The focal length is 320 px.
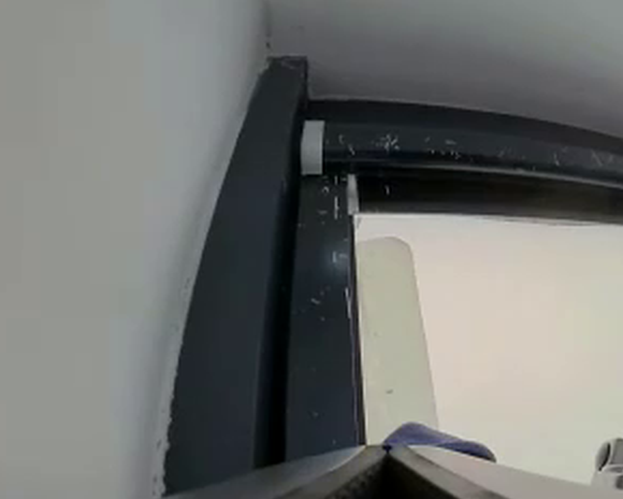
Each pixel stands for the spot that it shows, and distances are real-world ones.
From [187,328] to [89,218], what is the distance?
0.065m

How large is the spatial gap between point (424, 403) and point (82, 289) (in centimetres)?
22.5

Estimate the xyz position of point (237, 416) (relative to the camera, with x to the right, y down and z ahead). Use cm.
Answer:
(-3.1, 6.3, 11.7)

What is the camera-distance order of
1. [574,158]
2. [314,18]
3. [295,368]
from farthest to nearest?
[314,18]
[574,158]
[295,368]

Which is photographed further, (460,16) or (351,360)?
(460,16)

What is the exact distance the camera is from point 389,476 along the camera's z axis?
0.284 feet

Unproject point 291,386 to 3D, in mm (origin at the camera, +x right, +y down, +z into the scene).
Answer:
(-12, 66, 151)

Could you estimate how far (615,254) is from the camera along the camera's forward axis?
283 millimetres

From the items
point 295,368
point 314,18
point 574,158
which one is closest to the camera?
point 295,368

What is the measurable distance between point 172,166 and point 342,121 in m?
0.200

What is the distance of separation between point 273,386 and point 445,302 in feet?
0.608

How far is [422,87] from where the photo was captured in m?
0.309

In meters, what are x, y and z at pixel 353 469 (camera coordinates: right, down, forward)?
(0.010, 0.063, 0.081)

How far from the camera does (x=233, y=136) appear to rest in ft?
0.705

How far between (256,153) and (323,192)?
0.052 m

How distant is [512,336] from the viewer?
24.1cm

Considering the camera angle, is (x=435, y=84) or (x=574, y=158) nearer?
(x=574, y=158)

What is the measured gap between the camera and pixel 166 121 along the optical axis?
0.444 feet

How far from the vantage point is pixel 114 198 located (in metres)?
0.104

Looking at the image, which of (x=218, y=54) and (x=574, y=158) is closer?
(x=218, y=54)

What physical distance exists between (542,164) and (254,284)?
235 millimetres

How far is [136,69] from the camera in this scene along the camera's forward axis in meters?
0.109

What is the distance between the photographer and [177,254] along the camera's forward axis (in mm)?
144
